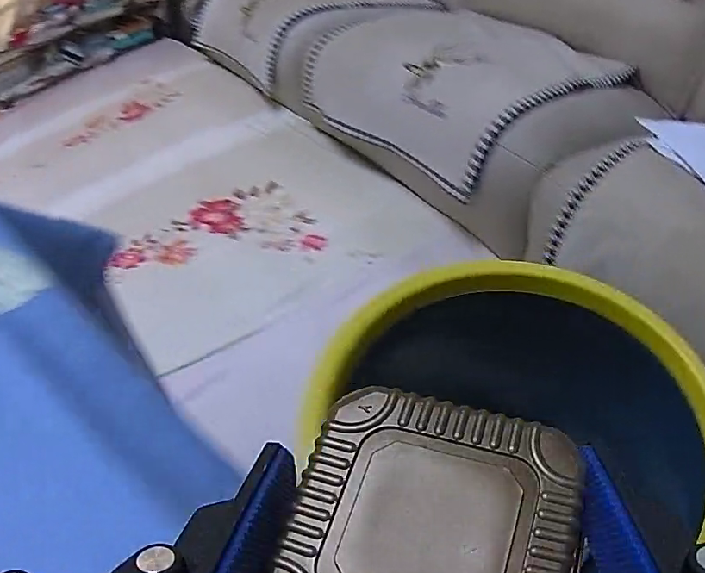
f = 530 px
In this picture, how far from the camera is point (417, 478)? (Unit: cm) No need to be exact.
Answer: That's 10 cm.
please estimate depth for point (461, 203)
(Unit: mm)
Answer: I'd say 1002 mm.
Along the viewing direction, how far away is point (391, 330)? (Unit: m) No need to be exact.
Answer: I'd say 0.30 m.
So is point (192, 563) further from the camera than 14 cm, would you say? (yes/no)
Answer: no
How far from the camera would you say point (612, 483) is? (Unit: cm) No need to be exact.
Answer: Around 8 cm.
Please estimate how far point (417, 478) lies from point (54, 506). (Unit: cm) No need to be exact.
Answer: Roughly 16 cm.
